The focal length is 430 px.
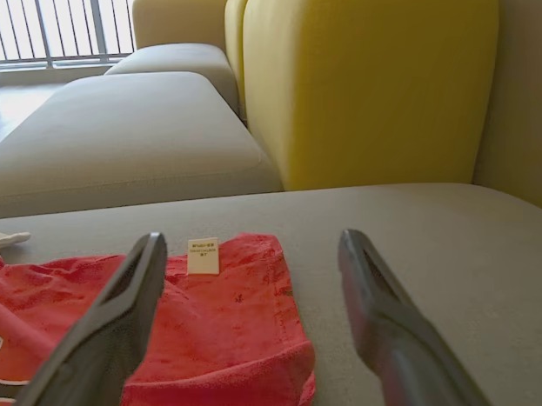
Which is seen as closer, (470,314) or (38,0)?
(470,314)

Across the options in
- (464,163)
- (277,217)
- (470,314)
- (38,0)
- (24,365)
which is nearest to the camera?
(24,365)

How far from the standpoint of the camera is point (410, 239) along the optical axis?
42.0cm

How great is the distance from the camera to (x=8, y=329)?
295 millimetres

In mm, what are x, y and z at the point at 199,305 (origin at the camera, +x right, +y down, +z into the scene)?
(-53, 76, 323)

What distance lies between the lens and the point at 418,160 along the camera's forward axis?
2.243 feet

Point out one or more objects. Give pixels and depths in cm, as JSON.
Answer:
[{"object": "mustard-yellow padded backrest", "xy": [374, 61], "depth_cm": 62.1}]

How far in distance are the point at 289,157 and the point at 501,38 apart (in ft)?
1.168

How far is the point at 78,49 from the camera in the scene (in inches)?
134.49

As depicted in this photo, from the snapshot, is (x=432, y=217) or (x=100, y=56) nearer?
(x=432, y=217)

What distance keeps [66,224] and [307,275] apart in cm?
26.4

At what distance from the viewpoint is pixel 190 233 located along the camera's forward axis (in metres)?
0.427

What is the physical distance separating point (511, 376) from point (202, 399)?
0.622 ft

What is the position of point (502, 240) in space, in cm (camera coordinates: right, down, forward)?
(22.0, 3.5, 42.9)

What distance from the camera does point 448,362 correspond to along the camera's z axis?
0.074 meters

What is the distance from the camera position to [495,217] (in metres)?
0.480

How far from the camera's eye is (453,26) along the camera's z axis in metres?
0.596

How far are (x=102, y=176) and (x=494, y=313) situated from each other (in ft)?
1.942
